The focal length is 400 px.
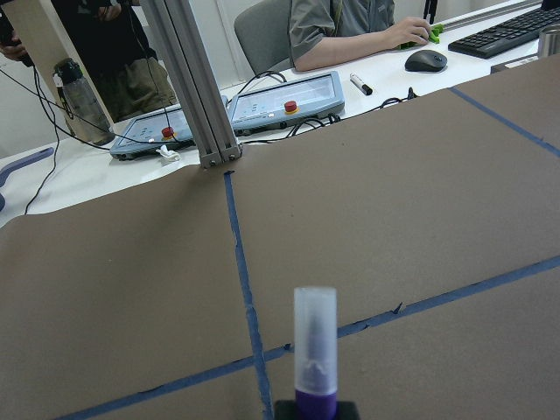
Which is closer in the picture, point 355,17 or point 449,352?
point 449,352

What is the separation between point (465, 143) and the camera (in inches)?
21.63

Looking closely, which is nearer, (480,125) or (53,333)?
(53,333)

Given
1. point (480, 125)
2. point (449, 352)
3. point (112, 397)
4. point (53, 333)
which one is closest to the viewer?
point (449, 352)

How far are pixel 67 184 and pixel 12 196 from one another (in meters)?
0.159

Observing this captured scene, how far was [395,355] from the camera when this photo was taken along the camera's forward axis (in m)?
0.330

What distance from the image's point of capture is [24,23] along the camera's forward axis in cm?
101.5

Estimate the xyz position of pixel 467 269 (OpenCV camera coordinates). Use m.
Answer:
(0.176, 0.057, 0.382)

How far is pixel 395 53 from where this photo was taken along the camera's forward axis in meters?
1.197

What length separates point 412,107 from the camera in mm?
670

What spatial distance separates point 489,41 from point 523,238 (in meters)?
0.850

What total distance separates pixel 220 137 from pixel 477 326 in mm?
447

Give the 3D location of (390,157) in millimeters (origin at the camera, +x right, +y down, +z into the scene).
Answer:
(154, -72, 568)

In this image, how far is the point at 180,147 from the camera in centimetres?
100.5

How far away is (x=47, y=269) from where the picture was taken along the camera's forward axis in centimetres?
54.9

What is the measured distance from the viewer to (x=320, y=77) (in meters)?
1.091

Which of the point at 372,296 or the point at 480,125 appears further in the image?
the point at 480,125

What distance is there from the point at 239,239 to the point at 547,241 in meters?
0.327

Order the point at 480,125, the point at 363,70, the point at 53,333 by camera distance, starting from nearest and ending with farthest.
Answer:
1. the point at 53,333
2. the point at 480,125
3. the point at 363,70

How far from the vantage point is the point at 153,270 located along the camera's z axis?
49.2 cm

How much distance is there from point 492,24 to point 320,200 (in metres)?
1.031

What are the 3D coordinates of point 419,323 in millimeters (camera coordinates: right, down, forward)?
(119, 99, 348)

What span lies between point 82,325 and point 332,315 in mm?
396
